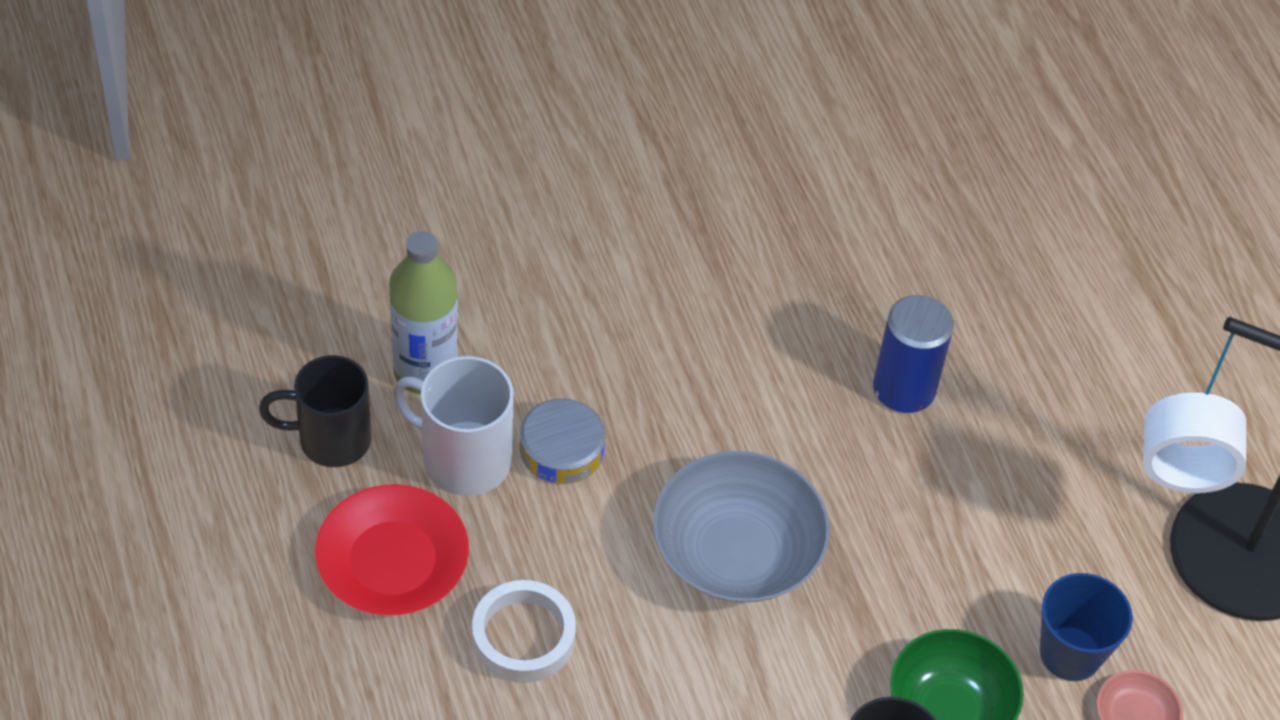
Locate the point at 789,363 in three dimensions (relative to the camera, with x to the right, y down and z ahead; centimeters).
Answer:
(15.5, 0.4, 254.1)

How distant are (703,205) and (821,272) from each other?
15.2 centimetres

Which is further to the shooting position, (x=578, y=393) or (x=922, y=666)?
(x=578, y=393)

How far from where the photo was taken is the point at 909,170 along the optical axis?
2.704 metres

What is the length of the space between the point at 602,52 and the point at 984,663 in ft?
2.839

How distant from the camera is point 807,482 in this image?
2.401 m

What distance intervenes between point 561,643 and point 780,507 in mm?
269

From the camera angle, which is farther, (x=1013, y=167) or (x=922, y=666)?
(x=1013, y=167)

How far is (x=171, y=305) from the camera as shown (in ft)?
8.338

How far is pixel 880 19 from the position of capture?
2.835 meters

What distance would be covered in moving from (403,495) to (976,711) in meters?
0.590

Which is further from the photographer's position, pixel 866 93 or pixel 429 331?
pixel 866 93

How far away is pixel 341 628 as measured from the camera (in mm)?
2331

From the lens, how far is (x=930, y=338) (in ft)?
7.931

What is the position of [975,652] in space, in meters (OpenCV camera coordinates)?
(0.318, 0.277, 2.326)

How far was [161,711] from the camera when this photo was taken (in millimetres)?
2270

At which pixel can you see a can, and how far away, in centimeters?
(913,353), 242.4 centimeters

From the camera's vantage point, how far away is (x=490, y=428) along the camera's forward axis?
2.342 m
